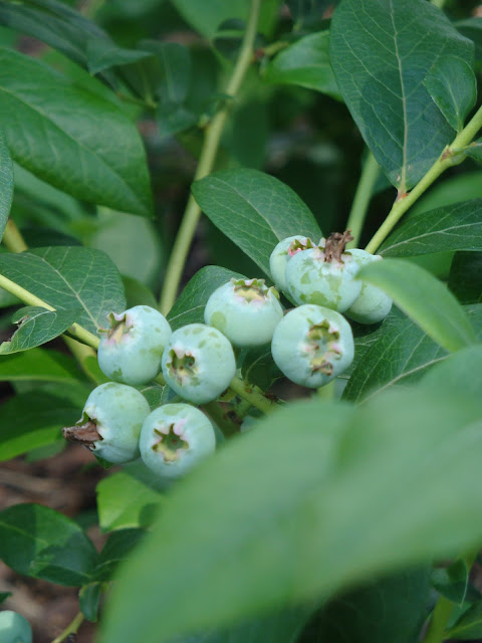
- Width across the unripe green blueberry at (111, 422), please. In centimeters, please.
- 1.1 centimeters
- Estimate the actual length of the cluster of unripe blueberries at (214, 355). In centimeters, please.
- 5.2 centimeters
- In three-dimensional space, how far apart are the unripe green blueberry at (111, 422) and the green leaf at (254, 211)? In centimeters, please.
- 6.1 centimeters
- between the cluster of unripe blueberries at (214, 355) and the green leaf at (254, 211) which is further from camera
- the green leaf
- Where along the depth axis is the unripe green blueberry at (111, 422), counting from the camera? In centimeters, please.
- 15.2 centimeters
